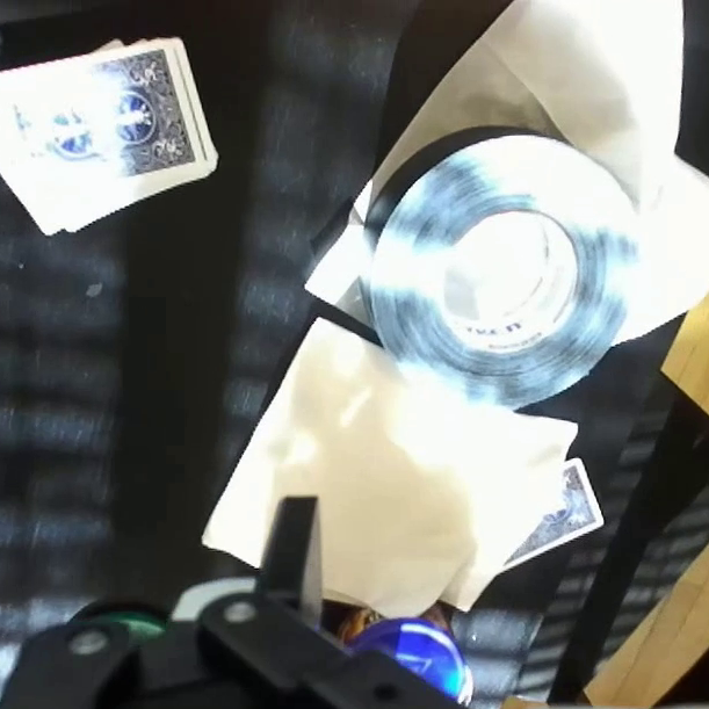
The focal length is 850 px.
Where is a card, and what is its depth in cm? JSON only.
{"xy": [569, 511], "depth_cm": 61.5}
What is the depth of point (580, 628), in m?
1.173
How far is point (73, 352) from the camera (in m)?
0.491
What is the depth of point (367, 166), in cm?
47.7
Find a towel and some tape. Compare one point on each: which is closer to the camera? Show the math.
Towel: at (389, 476), depth ≈ 56.0 cm
Tape: at (412, 273), depth ≈ 46.1 cm
Compare the depths: 46.1 < 56.0
Closer: tape
